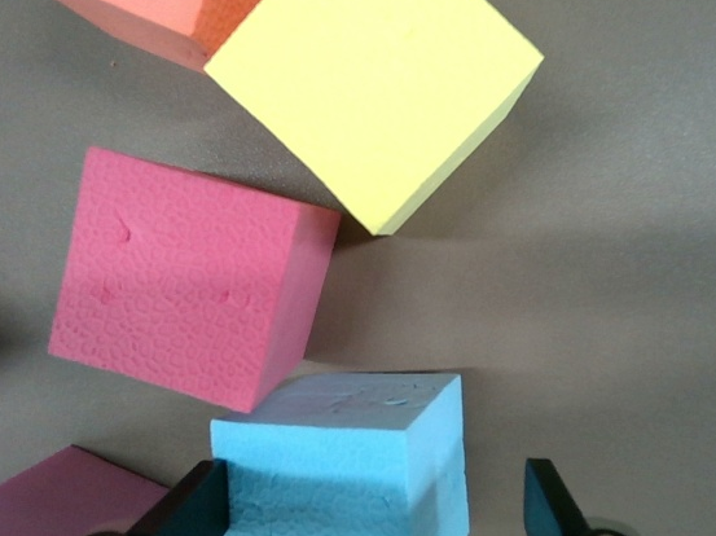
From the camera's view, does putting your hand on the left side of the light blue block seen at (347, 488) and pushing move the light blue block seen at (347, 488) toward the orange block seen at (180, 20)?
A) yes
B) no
B
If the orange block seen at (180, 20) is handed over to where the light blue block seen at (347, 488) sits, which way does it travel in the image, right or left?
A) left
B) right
B
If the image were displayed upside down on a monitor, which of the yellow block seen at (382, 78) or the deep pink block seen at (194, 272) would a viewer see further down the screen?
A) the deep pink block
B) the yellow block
B
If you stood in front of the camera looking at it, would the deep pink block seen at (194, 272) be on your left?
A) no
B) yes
A
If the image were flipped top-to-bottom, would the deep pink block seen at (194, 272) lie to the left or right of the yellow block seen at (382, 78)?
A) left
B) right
A
